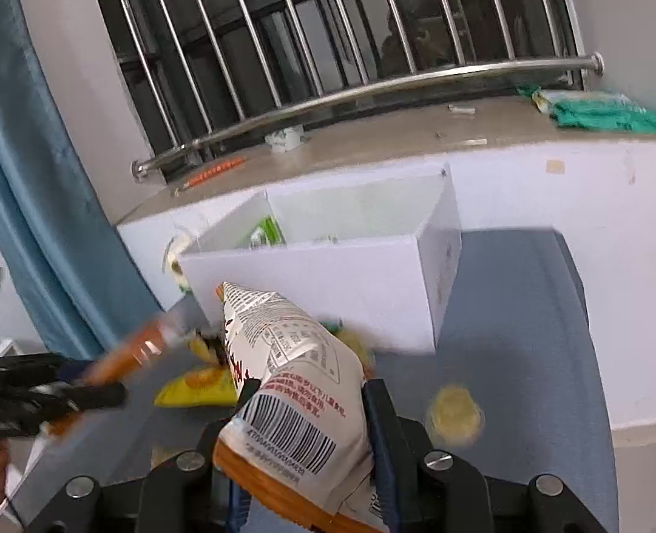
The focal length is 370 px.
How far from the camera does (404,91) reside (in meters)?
0.952

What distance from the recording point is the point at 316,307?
1.177 ft

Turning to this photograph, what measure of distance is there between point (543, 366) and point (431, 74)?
763 millimetres

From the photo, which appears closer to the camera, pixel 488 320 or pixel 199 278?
pixel 488 320

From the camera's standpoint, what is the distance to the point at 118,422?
35.9 centimetres

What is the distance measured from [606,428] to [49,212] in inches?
36.14

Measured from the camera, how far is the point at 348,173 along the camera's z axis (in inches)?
21.87

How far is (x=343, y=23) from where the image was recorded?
796mm

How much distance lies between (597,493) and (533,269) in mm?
282

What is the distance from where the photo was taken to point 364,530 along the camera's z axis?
78mm

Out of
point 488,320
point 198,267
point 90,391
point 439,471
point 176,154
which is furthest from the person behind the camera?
point 176,154

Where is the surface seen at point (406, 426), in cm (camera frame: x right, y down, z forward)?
(2.1, 4.1, 8.8)

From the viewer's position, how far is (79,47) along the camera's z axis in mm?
712

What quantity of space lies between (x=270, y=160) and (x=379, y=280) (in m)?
0.570

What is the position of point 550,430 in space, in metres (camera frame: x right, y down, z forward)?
(0.170, 0.119, 0.224)

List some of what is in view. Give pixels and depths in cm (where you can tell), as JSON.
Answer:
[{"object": "blue curtain", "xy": [14, 118], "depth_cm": 52.0}, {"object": "open white box", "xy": [348, 275], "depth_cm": 32.2}, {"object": "yellow bag", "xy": [196, 391], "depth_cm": 33.9}, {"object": "white chip bag", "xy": [294, 354]}, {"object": "jelly cup", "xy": [454, 412], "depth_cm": 24.4}]

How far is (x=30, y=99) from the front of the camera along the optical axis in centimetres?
54.7

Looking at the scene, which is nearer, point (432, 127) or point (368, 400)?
point (368, 400)
